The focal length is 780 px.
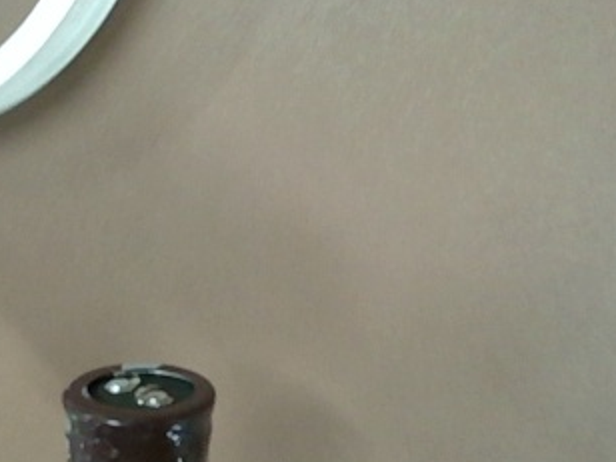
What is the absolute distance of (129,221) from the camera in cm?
21.4

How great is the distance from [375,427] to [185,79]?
0.348ft

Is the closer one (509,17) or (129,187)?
(509,17)

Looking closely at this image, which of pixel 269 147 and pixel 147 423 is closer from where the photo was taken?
pixel 147 423

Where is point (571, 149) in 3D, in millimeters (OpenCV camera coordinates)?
(60, -19, 194)

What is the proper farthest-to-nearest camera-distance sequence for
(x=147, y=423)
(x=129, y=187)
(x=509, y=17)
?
(x=129, y=187)
(x=509, y=17)
(x=147, y=423)

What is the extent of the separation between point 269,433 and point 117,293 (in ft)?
0.193

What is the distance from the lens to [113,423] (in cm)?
13.9

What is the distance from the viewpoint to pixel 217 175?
20.8cm

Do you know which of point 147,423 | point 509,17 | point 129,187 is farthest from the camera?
point 129,187

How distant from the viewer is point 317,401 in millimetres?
214

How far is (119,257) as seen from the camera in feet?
0.709

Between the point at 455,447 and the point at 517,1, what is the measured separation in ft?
0.366

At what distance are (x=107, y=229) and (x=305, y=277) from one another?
5.8 cm

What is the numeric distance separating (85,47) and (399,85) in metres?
0.084

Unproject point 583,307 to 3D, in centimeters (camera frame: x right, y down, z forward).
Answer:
(6.6, 1.9, 19.9)

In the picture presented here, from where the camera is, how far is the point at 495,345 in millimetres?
204

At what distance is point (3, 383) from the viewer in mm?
230

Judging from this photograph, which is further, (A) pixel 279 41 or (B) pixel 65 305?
(B) pixel 65 305

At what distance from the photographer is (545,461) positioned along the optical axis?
206 mm

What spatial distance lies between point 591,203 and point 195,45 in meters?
0.104

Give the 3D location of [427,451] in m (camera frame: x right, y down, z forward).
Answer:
(0.031, 0.059, 0.211)

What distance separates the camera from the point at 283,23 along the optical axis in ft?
0.654
